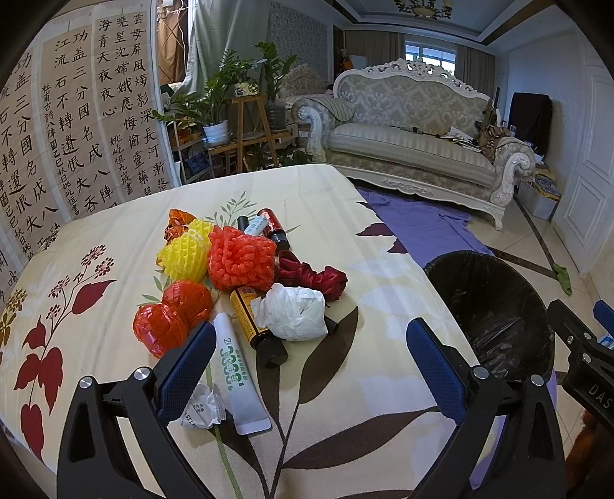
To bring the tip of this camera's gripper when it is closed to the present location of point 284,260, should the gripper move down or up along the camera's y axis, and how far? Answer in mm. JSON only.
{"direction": "up", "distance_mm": 33}

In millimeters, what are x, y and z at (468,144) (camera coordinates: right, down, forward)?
(1177, -843, 1309)

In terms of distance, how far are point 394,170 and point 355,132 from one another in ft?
1.285

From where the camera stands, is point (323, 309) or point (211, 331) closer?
point (211, 331)

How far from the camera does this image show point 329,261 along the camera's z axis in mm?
242

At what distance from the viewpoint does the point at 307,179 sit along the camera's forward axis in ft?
1.333

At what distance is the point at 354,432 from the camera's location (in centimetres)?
12.0

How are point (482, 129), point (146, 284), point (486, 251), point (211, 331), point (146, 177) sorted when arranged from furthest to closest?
point (482, 129) → point (486, 251) → point (146, 177) → point (146, 284) → point (211, 331)

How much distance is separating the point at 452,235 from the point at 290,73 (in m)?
3.102

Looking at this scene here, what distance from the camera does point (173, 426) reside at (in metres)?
0.115

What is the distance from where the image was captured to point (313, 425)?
0.414 ft

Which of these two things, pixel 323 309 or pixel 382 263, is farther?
pixel 382 263

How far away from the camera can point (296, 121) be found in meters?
1.615

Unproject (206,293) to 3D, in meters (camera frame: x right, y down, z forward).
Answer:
(-0.091, 0.031, 0.191)

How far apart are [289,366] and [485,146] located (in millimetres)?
1992

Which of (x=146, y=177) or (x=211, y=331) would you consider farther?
(x=146, y=177)

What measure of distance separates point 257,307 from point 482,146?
201.8 centimetres

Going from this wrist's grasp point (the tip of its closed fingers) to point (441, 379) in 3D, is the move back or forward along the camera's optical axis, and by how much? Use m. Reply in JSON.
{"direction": "back", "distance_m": 0.058}

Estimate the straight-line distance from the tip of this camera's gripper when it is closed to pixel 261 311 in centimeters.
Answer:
4.3

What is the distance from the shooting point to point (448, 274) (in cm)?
35.8

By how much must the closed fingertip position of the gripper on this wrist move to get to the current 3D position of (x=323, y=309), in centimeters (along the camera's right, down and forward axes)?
(0.9, 0.1, 3.3)

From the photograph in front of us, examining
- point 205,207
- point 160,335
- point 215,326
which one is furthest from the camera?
point 205,207

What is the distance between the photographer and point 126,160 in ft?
2.532

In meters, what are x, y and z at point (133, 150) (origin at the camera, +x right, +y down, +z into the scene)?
(-0.831, -0.505, 0.787)

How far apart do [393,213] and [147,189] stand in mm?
1456

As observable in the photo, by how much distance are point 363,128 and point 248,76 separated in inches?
34.80

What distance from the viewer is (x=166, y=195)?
397mm
